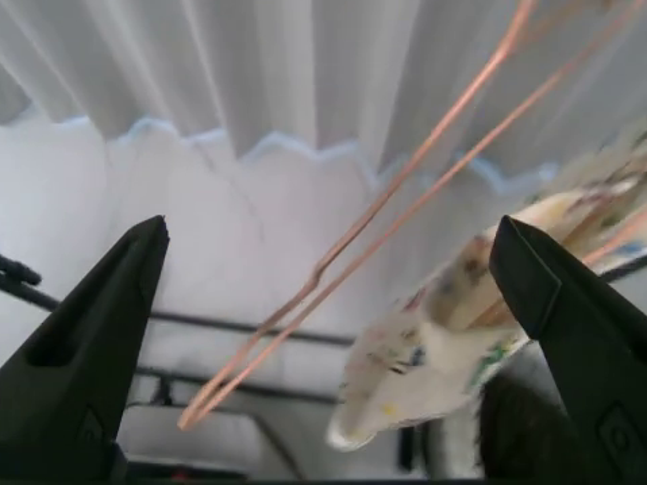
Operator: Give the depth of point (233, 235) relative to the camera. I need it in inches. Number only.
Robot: 48.7
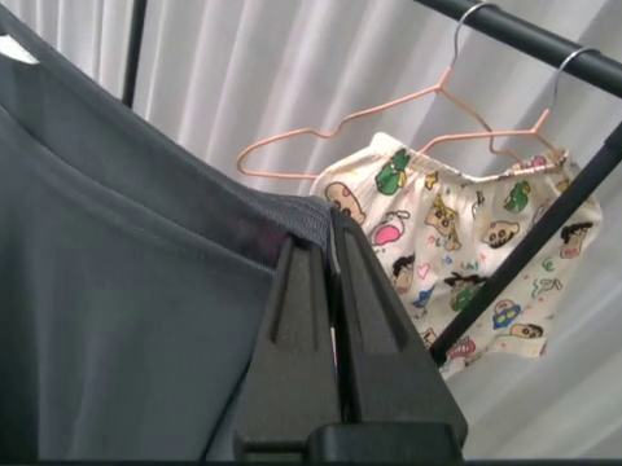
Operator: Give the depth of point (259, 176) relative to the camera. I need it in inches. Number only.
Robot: 57.6
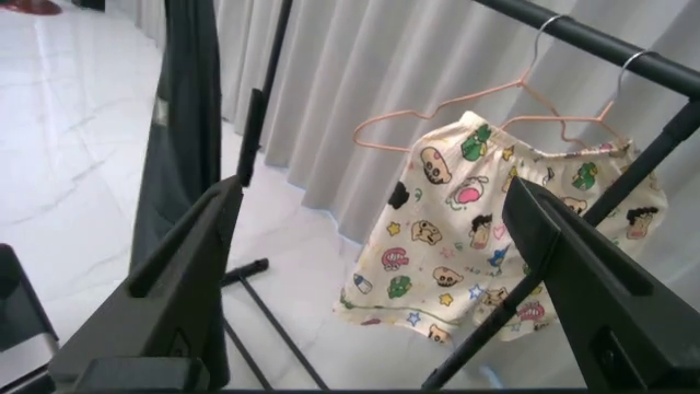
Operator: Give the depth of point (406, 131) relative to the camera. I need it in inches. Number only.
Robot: 54.1
